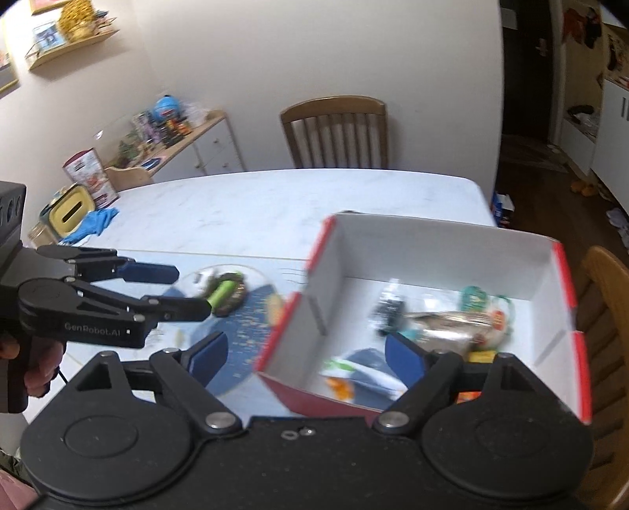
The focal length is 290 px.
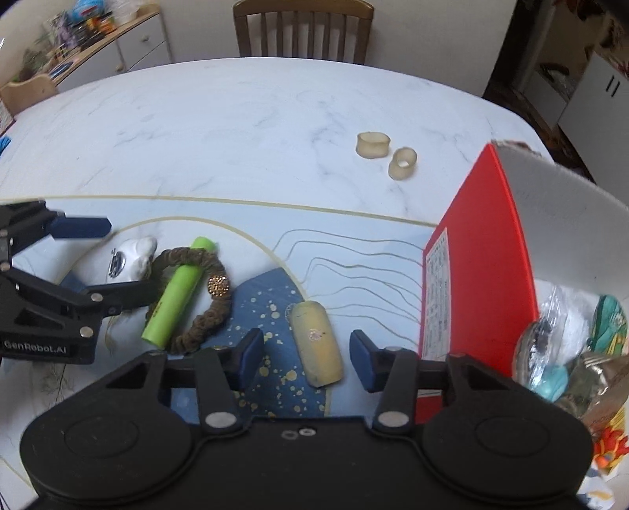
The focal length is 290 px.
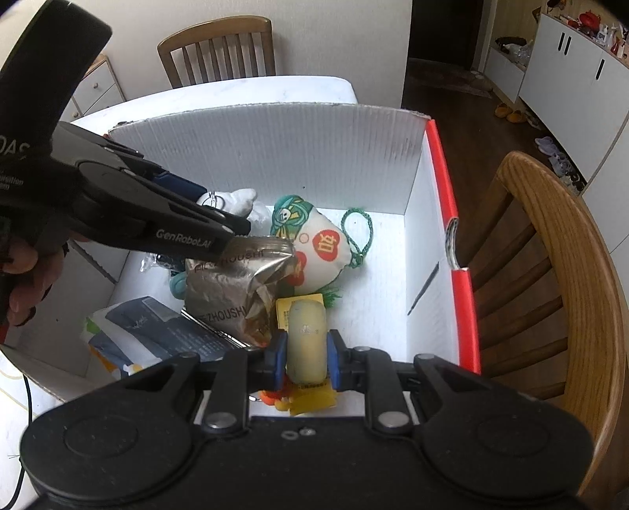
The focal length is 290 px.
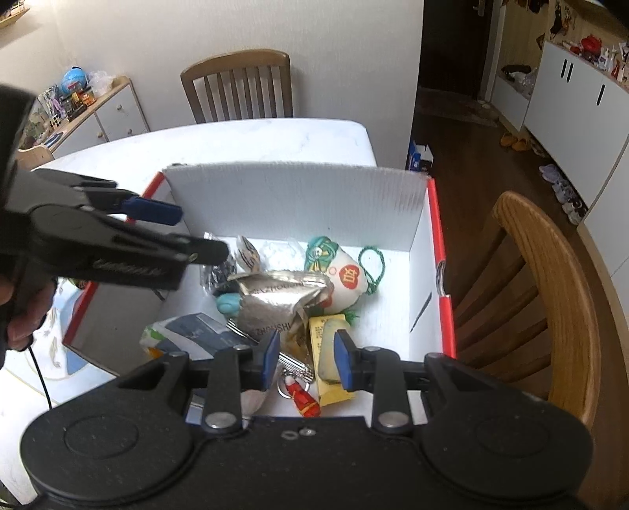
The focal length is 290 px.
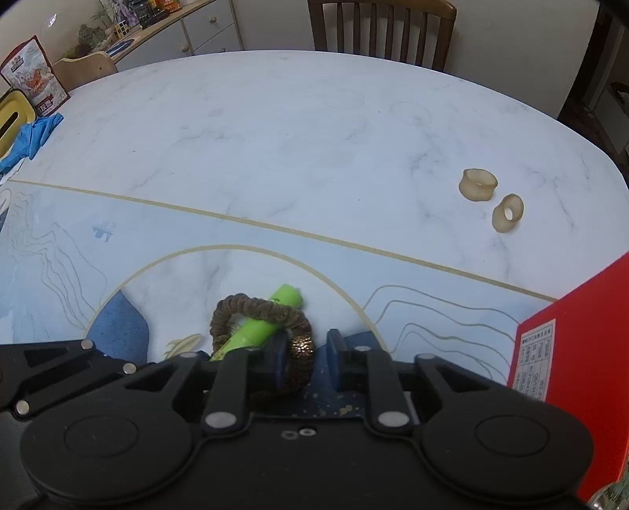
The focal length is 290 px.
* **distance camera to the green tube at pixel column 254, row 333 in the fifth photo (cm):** 15.6
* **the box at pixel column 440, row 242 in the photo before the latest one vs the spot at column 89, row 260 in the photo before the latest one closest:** spot at column 89, row 260 in the photo before the latest one
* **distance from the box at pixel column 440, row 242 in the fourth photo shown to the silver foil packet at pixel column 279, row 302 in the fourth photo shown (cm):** 13.3
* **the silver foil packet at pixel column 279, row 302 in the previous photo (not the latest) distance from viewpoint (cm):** 23.4
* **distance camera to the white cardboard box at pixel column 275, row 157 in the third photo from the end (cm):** 22.7
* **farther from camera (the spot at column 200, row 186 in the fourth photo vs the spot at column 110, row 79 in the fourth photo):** spot at column 110, row 79 in the fourth photo
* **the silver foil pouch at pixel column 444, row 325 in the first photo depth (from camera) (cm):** 26.3
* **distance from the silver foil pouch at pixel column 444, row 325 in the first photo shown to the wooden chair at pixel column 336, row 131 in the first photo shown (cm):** 114.5
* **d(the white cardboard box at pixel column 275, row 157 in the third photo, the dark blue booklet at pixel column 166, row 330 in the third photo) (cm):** 15.8
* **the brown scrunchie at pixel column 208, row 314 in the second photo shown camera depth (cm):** 17.2
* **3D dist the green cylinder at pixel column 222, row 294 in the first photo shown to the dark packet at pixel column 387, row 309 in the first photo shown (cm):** 23.9
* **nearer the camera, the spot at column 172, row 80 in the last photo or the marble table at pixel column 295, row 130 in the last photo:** marble table at pixel column 295, row 130 in the last photo
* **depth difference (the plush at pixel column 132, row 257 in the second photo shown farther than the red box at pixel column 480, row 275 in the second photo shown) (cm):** 5.1
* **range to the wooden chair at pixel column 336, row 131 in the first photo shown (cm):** 119.4
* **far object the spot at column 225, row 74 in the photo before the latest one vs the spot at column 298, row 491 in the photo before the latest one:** spot at column 225, row 74 in the photo before the latest one
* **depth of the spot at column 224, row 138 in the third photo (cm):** 21.3
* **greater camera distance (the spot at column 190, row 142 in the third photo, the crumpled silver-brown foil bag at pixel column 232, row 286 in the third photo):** spot at column 190, row 142 in the third photo
